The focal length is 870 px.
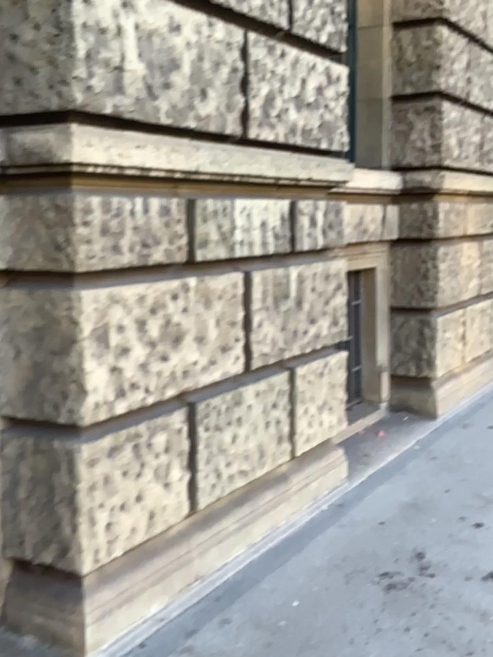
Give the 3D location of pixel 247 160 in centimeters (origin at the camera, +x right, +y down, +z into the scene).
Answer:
(0, -72, 369)

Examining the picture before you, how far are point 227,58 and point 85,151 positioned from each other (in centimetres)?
97

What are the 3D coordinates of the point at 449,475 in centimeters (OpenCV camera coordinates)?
(114, 83, 493)

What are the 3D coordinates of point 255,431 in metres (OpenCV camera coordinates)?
(0.04, 0.46, 3.93)

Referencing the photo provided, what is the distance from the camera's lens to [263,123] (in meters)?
3.82

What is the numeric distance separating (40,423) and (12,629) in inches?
28.3

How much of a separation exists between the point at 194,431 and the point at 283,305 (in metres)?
0.91

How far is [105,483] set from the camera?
3.02 meters

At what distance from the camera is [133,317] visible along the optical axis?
121 inches

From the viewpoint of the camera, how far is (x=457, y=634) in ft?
10.3

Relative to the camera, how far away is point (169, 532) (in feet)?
11.2

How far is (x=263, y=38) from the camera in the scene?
377 centimetres

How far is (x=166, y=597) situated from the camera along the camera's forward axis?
3.33 metres

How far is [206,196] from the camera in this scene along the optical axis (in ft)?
11.4

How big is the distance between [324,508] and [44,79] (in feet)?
8.40

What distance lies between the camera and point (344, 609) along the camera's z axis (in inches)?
131
